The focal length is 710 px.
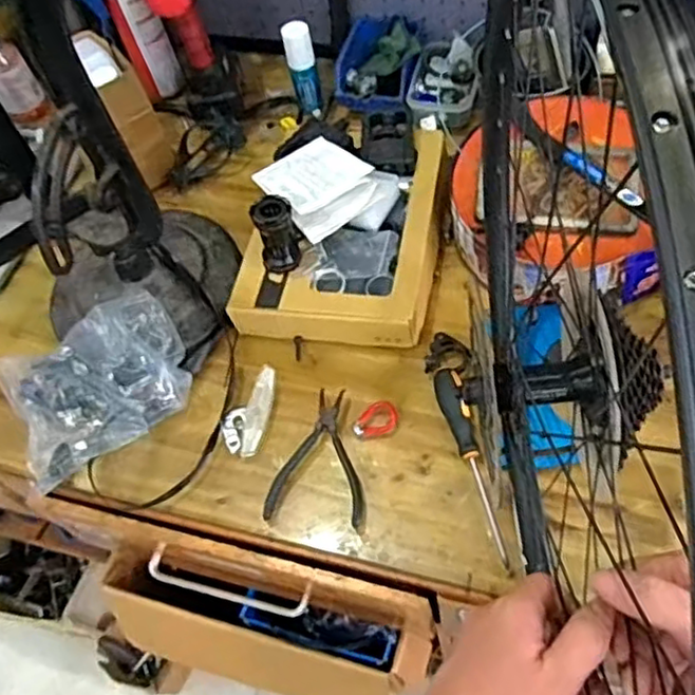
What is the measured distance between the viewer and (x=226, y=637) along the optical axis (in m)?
1.007

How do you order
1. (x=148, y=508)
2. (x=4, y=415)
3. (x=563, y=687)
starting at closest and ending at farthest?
1. (x=563, y=687)
2. (x=148, y=508)
3. (x=4, y=415)

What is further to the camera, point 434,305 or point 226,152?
point 226,152

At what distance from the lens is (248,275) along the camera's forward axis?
87.8 centimetres

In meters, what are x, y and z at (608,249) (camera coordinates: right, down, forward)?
(0.309, -0.115, 0.811)

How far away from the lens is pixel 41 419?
33.44 inches

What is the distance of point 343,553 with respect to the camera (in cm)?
74.0

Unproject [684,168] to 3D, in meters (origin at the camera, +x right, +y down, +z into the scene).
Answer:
(0.104, -0.055, 0.209)

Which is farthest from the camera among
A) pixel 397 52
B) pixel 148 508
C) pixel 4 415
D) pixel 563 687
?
pixel 397 52

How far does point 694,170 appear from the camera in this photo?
208 mm

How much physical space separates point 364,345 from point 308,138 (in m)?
0.301

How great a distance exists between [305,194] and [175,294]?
20.5 centimetres

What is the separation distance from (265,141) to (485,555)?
0.695 m

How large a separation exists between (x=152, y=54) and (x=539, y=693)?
1.064 metres

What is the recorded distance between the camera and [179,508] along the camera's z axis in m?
0.796

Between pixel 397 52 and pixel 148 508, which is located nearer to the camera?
pixel 148 508

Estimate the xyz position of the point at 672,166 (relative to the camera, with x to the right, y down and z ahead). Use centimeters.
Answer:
(10.0, -5.6, 21.0)

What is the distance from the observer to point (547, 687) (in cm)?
34.1

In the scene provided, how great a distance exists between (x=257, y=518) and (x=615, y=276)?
18.89 inches

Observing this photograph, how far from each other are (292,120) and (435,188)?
11.21 inches

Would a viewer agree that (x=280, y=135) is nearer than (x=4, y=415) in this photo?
No

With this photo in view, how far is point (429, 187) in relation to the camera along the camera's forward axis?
0.906 metres

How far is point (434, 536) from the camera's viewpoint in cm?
73.1
